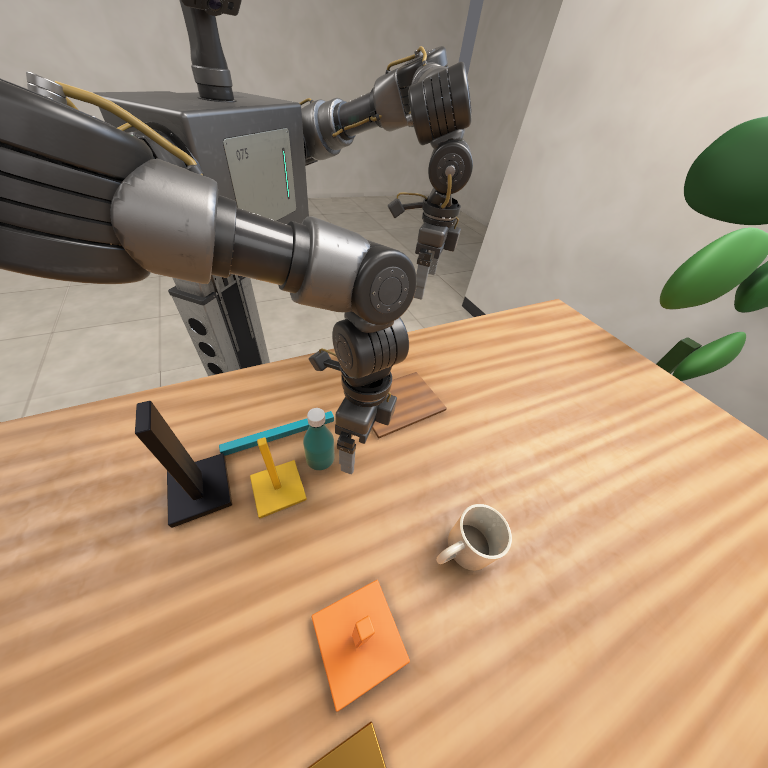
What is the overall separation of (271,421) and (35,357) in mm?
2189

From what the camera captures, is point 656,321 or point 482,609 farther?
point 656,321

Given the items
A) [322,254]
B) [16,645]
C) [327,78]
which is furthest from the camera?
[327,78]

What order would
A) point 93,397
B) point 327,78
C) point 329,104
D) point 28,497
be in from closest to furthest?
1. point 28,497
2. point 329,104
3. point 93,397
4. point 327,78

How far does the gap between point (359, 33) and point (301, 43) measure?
67.7cm

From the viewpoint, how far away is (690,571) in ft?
1.678

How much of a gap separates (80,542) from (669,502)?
3.371 ft

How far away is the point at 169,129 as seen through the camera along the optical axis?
1.569 ft

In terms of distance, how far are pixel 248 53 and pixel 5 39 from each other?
6.279ft

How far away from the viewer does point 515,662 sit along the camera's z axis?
1.339 ft

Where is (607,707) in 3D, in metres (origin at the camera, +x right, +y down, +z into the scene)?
(0.287, 0.415, 0.387)

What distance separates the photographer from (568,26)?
1.466 m

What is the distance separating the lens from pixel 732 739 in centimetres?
37.9

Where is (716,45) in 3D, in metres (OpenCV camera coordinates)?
(1.198, -1.219, 1.088)

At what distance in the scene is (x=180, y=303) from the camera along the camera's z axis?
34.44 inches

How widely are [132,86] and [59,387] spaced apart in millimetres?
3230

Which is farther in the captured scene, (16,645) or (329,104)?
(329,104)

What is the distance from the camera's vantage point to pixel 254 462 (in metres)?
0.565

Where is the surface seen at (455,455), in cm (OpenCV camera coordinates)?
(14.7, 14.7, 62.0)

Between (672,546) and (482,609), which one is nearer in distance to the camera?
(482,609)

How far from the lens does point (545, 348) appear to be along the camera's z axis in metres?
0.907

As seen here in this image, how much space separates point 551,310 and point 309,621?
1.117 m

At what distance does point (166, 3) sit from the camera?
2696 millimetres
